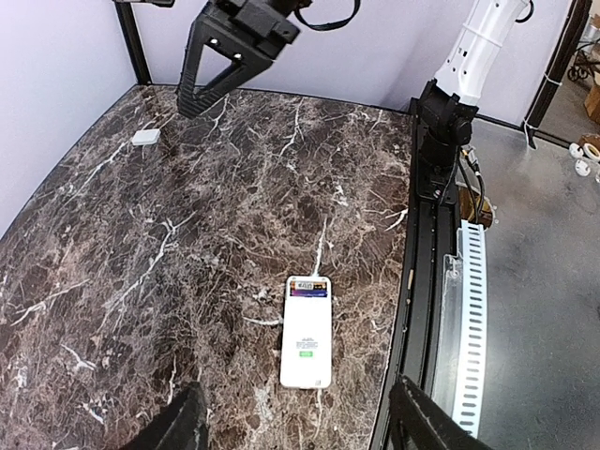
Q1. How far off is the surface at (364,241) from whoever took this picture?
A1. 44cm

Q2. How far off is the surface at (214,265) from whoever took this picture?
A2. 42cm

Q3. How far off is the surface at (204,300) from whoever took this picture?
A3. 39cm

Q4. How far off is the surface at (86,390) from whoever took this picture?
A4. 31cm

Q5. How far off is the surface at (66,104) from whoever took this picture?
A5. 58cm

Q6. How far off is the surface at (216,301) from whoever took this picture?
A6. 39cm

